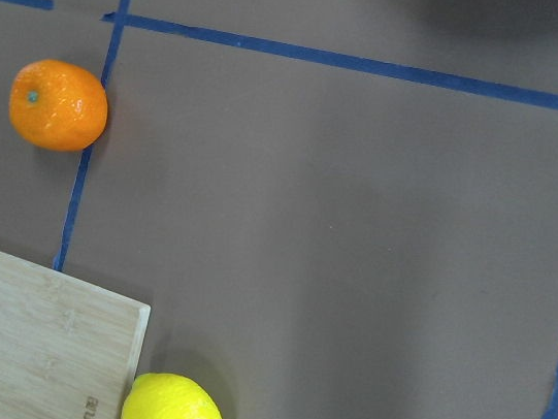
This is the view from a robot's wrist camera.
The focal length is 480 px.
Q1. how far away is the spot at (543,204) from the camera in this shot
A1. It's 32.4 centimetres away.

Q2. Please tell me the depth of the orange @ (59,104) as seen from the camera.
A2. The depth is 36.9 centimetres.

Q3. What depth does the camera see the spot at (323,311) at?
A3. The camera is 36.6 centimetres from the spot at (323,311).

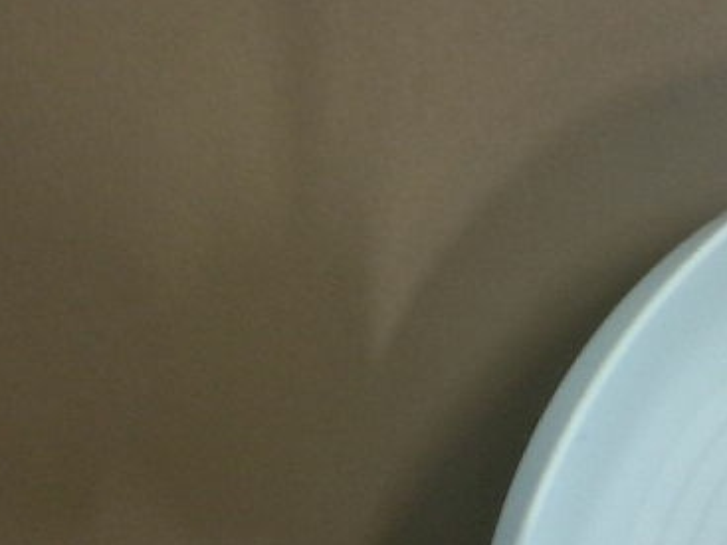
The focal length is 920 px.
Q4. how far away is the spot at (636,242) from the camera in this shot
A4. It's 16.6 centimetres away.

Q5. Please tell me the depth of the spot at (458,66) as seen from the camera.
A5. The depth is 15.0 centimetres.

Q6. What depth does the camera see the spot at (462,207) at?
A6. The camera is 15.4 centimetres from the spot at (462,207).

